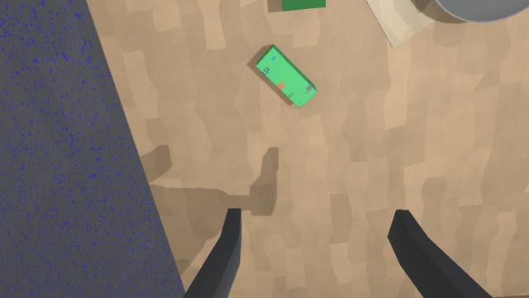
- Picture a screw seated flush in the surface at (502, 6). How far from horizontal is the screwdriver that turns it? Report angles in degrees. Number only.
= 35
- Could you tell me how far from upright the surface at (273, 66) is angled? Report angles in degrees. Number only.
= 90
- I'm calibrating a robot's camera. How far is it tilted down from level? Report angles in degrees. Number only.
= 65
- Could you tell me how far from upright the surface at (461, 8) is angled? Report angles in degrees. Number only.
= 36
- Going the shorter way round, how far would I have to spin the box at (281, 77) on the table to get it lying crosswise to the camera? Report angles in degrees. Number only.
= 43
